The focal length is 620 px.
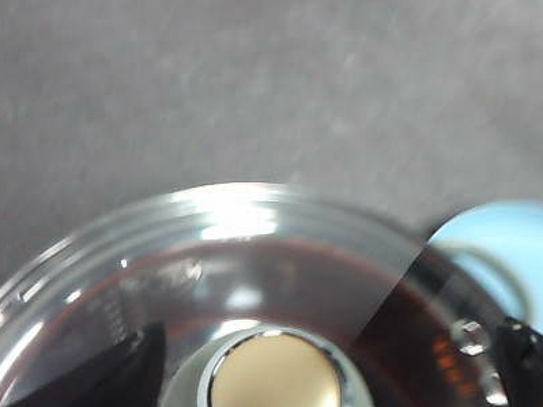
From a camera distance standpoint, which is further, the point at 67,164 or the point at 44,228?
the point at 67,164

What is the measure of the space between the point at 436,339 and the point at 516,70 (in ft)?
1.337

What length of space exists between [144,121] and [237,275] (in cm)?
24.0

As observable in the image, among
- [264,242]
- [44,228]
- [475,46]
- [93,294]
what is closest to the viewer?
[93,294]

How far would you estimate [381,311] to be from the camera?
0.298 metres

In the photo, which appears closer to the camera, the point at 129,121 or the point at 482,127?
the point at 129,121

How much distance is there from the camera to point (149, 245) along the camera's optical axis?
0.934 ft

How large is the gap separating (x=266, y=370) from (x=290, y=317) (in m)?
0.123

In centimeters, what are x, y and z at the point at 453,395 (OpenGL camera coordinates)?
(8.2, -8.7, -27.2)

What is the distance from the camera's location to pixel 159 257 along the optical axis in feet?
0.948

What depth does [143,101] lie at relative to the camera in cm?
52.2

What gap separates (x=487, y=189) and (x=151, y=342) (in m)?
0.431

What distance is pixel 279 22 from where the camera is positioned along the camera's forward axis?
0.604 metres

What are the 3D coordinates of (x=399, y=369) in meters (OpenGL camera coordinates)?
(0.062, -0.081, -0.294)

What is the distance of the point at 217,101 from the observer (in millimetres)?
531

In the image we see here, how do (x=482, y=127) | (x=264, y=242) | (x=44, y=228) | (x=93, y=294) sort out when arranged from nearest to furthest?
(x=93, y=294)
(x=264, y=242)
(x=44, y=228)
(x=482, y=127)

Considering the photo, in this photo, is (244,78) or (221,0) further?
(221,0)

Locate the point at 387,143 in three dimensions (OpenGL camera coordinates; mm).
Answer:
(98, 51, -520)

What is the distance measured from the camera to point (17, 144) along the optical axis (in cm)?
48.3

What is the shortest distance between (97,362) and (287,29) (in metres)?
0.526

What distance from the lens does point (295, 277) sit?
1.005 feet

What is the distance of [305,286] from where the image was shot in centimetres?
30.7

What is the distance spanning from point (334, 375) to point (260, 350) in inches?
0.94
